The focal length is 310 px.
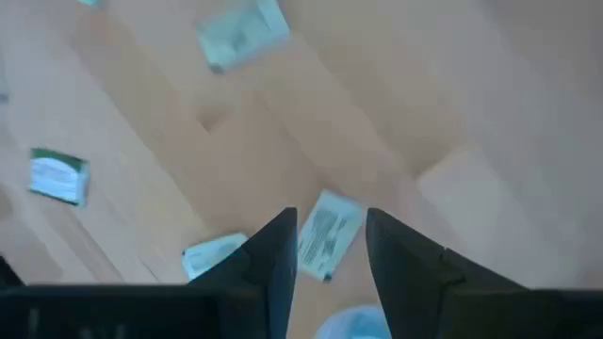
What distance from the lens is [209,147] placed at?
0.224m

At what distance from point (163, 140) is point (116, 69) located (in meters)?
0.064

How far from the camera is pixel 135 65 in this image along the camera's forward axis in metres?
0.225

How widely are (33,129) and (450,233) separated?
1.089 feet

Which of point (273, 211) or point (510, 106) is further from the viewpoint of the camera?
point (273, 211)

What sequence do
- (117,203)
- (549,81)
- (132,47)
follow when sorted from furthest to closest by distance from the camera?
1. (117,203)
2. (132,47)
3. (549,81)

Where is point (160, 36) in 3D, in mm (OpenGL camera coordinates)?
(-100, 93, -218)

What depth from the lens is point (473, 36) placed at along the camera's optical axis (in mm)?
181

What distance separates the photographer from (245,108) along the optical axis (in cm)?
21.5

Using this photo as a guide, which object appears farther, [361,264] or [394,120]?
[361,264]

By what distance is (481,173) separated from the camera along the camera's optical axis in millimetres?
193

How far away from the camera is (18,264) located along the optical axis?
27.9 cm

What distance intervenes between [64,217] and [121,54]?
14.8 centimetres

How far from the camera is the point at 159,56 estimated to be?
8.67 inches

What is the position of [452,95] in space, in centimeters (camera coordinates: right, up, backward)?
(9.3, 4.4, -18.8)

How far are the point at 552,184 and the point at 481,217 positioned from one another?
45 millimetres

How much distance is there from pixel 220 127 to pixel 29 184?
18.5 cm

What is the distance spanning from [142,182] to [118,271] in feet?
0.279

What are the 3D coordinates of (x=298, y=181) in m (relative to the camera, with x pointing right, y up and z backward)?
(-0.002, -0.010, -0.216)

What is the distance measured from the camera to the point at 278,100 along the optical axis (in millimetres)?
209

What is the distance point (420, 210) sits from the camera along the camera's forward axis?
0.667 feet

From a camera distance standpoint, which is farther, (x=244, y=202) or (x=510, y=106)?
(x=244, y=202)

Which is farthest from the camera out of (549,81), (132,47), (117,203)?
(117,203)
